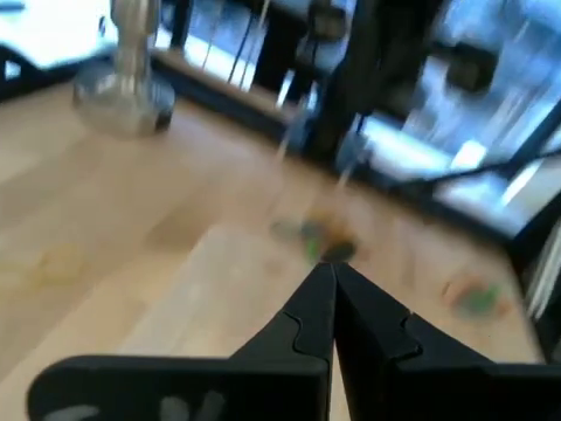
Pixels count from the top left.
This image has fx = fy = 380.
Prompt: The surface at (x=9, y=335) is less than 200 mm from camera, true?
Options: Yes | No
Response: No

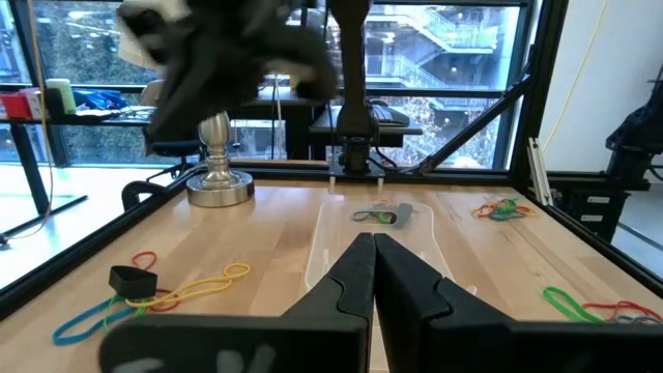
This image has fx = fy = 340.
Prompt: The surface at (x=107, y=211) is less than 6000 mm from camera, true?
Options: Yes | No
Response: Yes

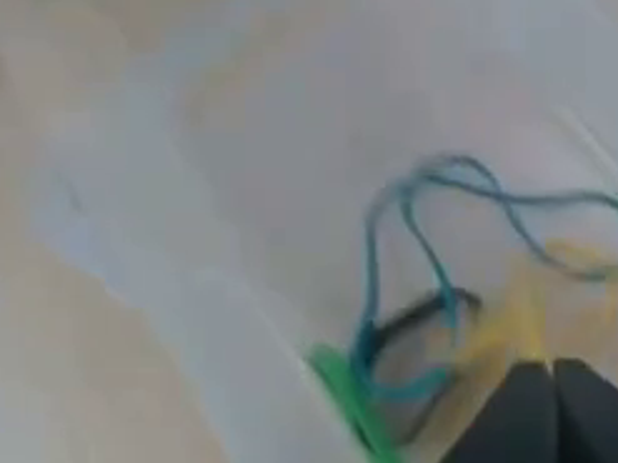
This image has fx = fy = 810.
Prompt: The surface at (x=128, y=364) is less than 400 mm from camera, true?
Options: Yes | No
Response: Yes

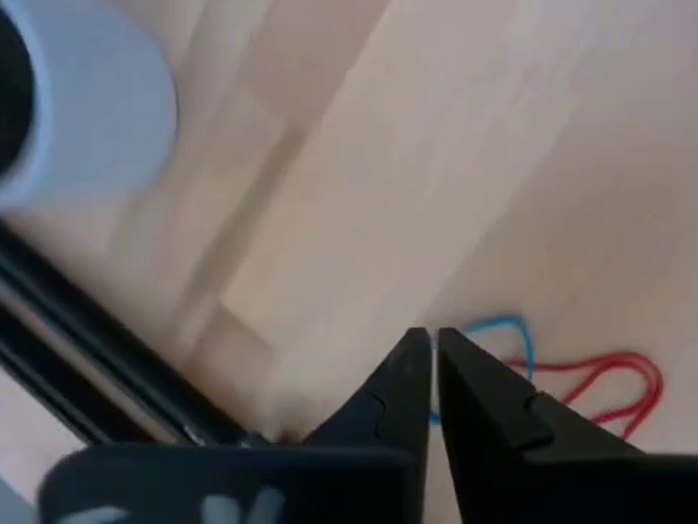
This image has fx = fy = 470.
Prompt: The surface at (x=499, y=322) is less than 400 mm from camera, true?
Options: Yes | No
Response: Yes

